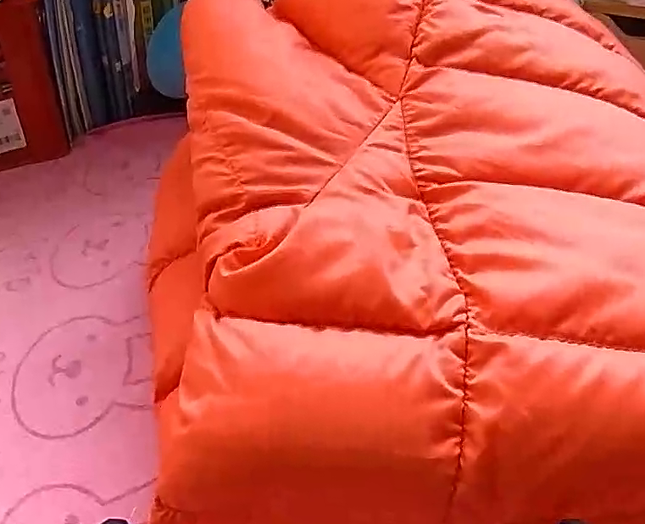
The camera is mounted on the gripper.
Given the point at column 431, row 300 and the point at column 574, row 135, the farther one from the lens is the point at column 574, row 135.
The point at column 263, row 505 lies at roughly 144 mm from the camera.
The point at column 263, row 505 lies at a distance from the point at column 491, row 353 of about 65 mm.
